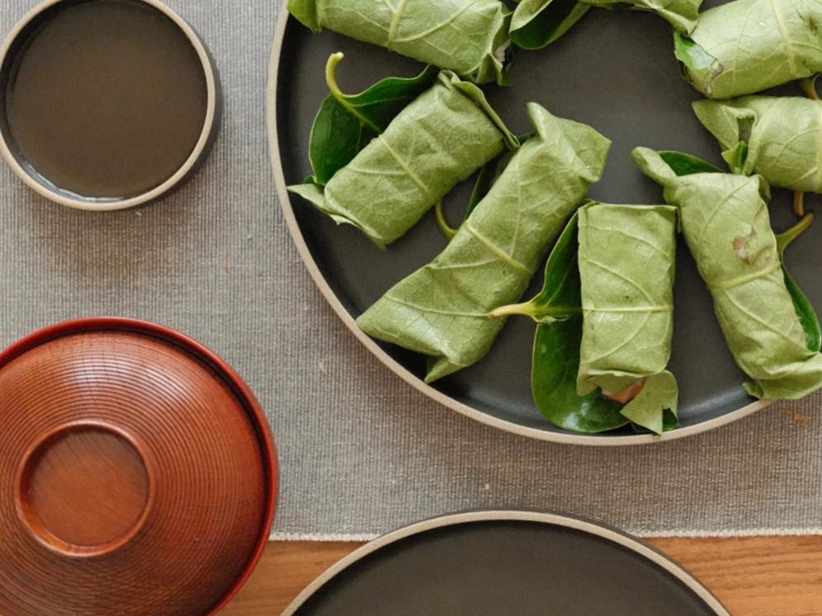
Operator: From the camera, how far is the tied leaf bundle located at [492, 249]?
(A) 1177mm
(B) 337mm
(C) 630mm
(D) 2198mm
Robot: C
